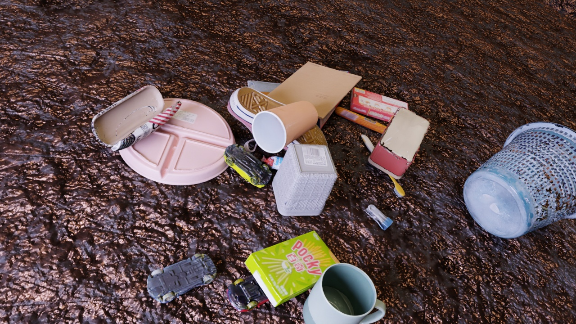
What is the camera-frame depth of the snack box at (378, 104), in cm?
106.8
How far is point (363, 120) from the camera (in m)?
1.002
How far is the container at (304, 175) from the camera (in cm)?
76.7
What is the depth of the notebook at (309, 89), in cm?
96.0
